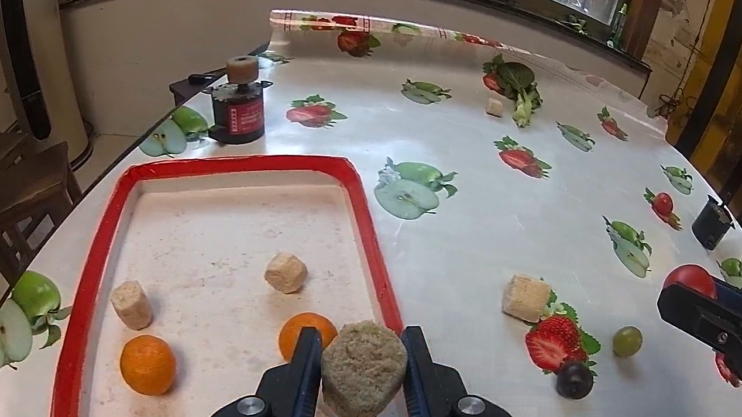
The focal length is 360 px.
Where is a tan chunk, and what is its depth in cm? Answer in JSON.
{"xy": [366, 361], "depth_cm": 9.8}
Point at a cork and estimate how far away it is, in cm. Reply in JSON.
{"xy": [242, 68], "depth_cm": 31.5}
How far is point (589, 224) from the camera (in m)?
0.35
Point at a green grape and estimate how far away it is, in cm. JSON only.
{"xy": [626, 342], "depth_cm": 22.4}
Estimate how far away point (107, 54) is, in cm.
131.7
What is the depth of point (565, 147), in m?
0.47
